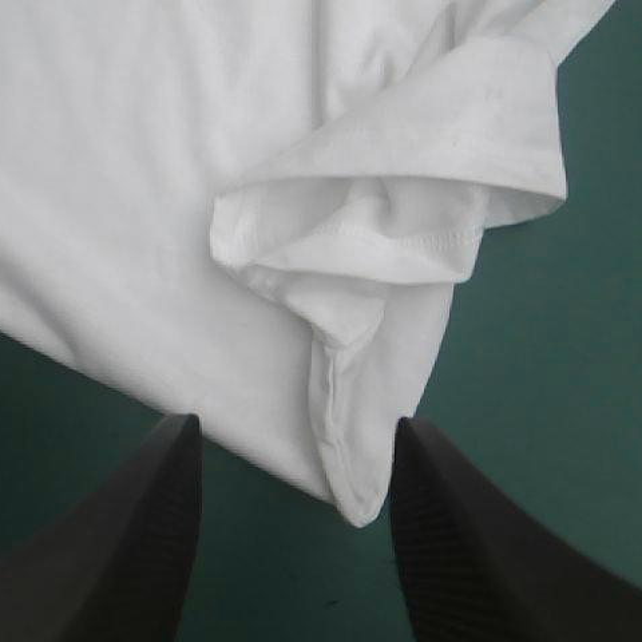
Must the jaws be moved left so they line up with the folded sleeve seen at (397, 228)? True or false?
False
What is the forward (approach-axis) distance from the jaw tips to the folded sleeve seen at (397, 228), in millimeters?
158
